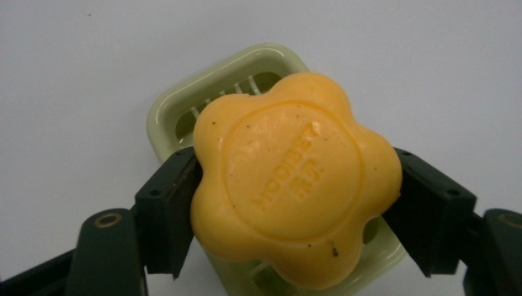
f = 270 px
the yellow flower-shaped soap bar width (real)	5.7 centimeters.
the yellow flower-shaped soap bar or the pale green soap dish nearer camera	The yellow flower-shaped soap bar.
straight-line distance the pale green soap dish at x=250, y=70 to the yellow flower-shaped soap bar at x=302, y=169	9.0 centimeters.
